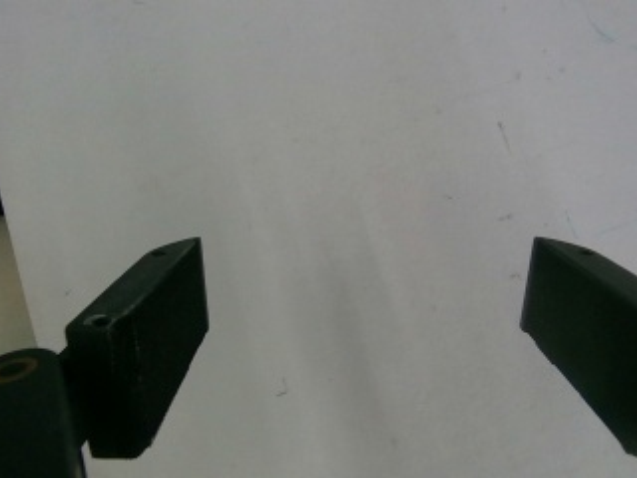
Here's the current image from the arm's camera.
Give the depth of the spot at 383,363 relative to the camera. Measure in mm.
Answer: 191mm.
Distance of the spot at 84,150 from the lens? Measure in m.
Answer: 0.208m.
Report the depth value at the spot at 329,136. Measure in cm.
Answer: 20.5cm.
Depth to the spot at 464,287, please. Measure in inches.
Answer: 7.6in.
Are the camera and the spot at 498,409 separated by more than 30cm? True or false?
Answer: False.
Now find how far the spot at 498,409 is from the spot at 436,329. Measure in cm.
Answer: 4.3cm.
